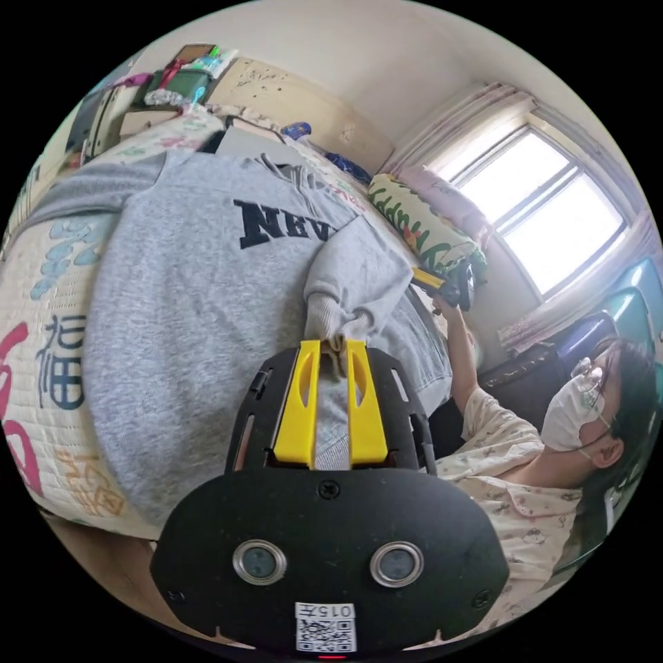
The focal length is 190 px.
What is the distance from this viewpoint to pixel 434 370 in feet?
1.62

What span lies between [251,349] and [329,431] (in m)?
0.15

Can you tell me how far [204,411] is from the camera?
16.8 centimetres

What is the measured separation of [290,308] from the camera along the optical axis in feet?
0.99

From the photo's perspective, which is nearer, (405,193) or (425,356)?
(425,356)

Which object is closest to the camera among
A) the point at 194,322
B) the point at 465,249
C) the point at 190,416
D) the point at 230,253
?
the point at 190,416

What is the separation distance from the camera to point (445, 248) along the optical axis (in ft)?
3.90

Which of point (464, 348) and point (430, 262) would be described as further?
point (430, 262)

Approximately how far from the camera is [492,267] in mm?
1555

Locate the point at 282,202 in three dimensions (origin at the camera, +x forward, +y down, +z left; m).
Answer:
(0.460, -0.387, 0.153)

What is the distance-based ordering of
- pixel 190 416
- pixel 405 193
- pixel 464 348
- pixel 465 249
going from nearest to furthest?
pixel 190 416 → pixel 464 348 → pixel 465 249 → pixel 405 193

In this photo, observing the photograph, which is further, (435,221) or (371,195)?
(371,195)

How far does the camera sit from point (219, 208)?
0.30 m

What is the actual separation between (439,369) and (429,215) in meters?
1.40

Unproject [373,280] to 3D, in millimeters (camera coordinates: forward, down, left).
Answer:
(530, -166, -106)

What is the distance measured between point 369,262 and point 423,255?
1.02 meters

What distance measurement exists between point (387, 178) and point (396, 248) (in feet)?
4.12

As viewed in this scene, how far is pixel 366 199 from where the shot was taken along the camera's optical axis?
156.2 centimetres

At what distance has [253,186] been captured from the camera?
0.42 m

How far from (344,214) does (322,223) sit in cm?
27.2

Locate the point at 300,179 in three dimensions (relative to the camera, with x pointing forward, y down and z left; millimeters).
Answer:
(601, -625, 141)

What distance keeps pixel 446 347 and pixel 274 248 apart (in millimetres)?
705

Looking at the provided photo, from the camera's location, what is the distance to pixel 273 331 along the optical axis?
0.26m
